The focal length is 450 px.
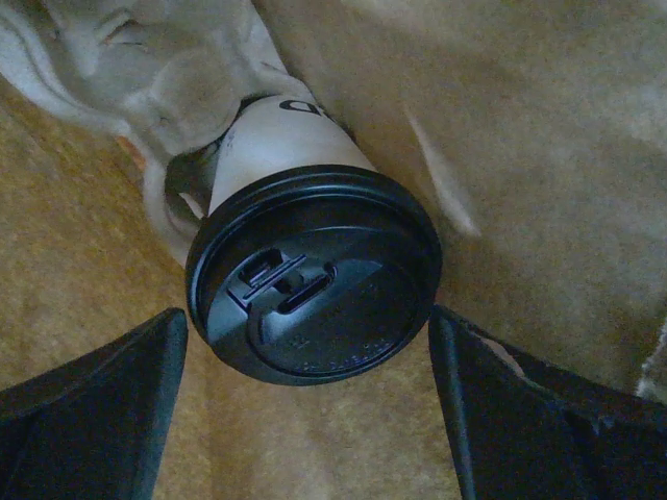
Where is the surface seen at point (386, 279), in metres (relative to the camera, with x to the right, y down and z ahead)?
(0.017, 0.010, 0.146)

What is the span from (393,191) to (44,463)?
0.112 meters

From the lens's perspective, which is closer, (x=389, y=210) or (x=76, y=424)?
(x=76, y=424)

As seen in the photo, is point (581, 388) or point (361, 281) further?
point (361, 281)

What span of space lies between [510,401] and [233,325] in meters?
0.085

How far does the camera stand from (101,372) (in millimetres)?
84

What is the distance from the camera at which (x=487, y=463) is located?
9.7cm

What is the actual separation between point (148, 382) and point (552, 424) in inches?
3.34

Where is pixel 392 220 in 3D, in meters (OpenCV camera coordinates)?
(0.018, -0.009, 0.141)

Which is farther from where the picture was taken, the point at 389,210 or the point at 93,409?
the point at 389,210

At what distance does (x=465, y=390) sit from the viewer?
110 mm

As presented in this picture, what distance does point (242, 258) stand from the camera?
0.133 m

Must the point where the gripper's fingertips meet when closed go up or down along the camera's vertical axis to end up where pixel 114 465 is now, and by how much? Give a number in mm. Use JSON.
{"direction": "down", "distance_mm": 23}

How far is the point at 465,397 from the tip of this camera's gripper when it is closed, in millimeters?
59

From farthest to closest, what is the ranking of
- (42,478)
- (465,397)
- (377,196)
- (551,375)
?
(377,196) → (465,397) → (551,375) → (42,478)

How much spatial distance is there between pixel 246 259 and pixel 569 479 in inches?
3.74

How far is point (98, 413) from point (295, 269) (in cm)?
7.0

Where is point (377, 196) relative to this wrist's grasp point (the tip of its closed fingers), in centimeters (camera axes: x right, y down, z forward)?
(2.2, -3.6, -0.7)

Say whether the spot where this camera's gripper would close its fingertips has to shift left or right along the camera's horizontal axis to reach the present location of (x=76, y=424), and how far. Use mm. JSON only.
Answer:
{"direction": "left", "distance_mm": 34}

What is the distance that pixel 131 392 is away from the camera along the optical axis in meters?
0.095

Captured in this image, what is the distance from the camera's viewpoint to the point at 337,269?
142mm

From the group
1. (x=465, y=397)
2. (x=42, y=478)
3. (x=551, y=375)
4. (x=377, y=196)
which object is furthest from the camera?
(x=377, y=196)

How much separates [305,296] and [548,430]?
0.278ft

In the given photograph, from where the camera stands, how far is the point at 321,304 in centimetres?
14.6

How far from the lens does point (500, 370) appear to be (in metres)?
0.090

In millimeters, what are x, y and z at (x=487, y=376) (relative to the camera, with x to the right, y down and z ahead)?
(33, 27, 97)

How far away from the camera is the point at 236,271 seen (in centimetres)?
13.4
